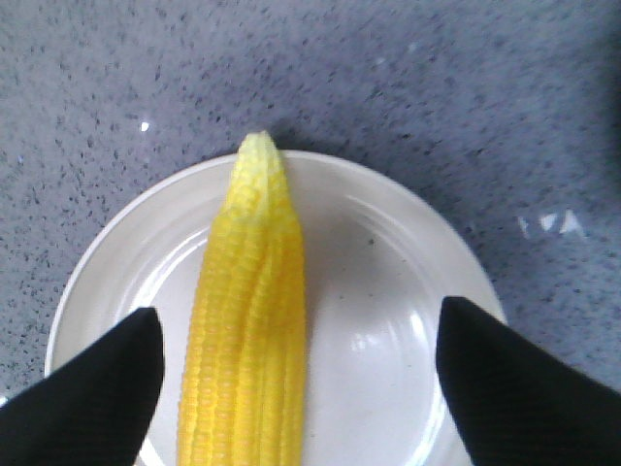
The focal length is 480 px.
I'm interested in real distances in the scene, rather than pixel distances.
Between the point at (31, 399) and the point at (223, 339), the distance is 10.0 centimetres.
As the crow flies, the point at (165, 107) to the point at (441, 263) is 14.6 centimetres.
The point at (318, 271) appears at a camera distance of 21.7 centimetres.
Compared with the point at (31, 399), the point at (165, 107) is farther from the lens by 15.3 centimetres.
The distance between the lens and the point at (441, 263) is 20.2 centimetres.
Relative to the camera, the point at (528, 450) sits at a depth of 7.9 centimetres.
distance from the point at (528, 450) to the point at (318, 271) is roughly 14.2 centimetres
